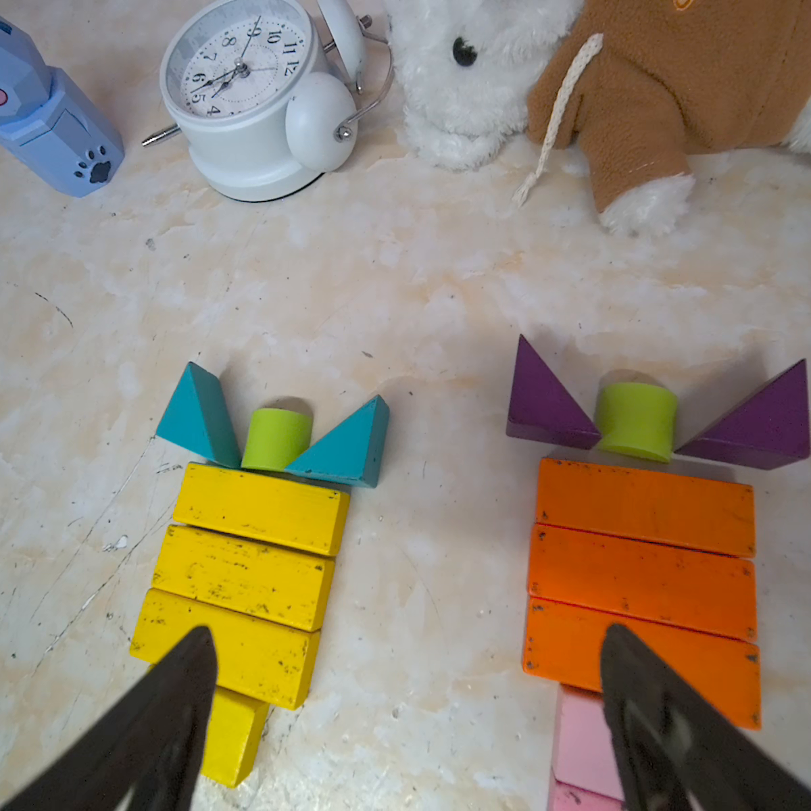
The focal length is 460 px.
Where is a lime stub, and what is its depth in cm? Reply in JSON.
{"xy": [277, 438], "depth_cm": 24.2}
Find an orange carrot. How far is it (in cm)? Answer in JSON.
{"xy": [644, 561], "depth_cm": 19.7}
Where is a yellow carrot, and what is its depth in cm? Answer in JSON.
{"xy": [251, 561], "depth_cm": 22.7}
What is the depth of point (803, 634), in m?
0.191
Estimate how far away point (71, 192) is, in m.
0.338
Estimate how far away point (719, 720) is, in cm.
7.1
